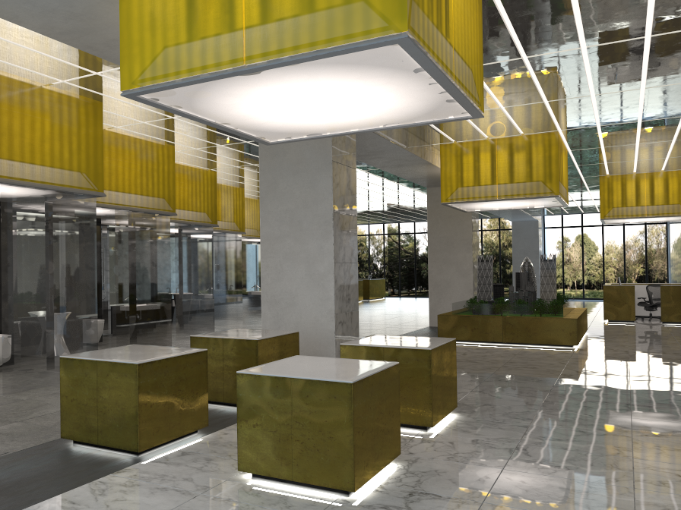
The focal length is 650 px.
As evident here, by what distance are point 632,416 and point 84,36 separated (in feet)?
31.5

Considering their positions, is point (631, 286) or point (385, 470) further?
point (631, 286)

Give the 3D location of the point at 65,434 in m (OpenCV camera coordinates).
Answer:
(-3.44, 2.28, 7.67)

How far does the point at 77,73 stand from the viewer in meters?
11.3

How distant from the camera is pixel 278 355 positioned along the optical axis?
422 inches

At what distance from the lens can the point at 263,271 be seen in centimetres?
1349

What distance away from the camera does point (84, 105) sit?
1276 cm

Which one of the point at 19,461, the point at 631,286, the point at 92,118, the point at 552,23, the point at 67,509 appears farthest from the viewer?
the point at 631,286

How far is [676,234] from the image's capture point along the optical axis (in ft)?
131

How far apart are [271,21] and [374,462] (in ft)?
14.7

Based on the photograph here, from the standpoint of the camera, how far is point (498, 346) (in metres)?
19.8

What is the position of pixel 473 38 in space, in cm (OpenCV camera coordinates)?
(154, -257, 826)

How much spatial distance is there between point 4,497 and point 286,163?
29.2ft

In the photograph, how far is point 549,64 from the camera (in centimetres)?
1288

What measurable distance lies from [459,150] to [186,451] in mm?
14497

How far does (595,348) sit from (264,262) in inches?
415

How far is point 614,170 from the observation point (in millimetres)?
27507

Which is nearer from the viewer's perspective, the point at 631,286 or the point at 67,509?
the point at 67,509

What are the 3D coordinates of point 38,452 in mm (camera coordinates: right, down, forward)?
(-3671, 2441, 7368)

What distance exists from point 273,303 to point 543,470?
683 cm

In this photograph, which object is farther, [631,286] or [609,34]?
[631,286]

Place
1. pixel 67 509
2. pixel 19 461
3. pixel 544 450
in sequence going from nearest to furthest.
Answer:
1. pixel 67 509
2. pixel 19 461
3. pixel 544 450

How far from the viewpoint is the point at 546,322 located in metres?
19.5
